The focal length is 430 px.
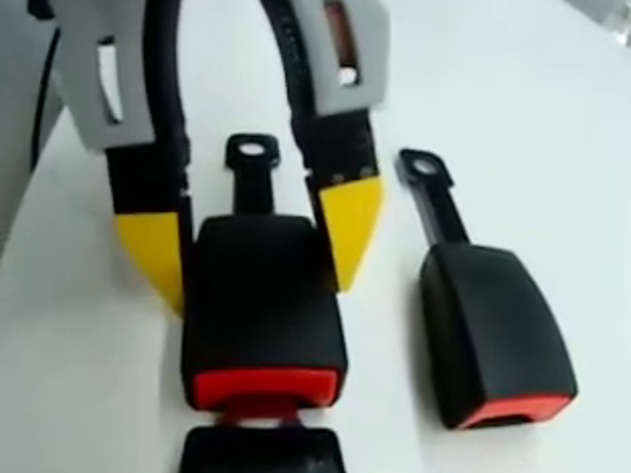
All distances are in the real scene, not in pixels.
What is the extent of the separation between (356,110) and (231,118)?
140 millimetres

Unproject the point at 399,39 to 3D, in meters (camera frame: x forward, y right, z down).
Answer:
(0.382, 0.086, -0.193)

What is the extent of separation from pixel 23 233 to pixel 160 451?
0.415ft

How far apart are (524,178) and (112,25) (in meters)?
0.248

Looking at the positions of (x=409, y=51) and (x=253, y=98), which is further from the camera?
(x=409, y=51)

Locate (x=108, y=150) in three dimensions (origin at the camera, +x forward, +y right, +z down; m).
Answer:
(0.117, -0.061, -0.028)

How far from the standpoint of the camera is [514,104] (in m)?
0.336

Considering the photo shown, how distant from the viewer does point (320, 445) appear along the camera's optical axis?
112mm

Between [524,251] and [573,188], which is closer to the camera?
[524,251]

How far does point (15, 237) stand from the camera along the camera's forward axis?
16.8 cm

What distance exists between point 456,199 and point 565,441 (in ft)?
0.444

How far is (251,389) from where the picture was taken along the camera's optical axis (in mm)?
118

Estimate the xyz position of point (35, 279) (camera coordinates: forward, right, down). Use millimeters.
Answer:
(154, -119, 14)

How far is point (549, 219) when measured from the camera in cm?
23.6

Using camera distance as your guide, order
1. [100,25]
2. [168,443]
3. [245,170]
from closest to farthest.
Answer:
[100,25]
[168,443]
[245,170]

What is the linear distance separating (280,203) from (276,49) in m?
0.181

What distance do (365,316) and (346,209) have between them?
0.052 metres

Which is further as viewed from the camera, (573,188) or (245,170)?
(573,188)

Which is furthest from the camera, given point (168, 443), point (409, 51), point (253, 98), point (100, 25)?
point (409, 51)

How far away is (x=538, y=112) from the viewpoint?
33.9 centimetres

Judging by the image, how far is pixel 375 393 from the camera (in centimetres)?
14.7

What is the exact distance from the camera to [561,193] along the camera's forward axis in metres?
0.259

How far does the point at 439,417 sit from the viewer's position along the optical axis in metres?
0.144
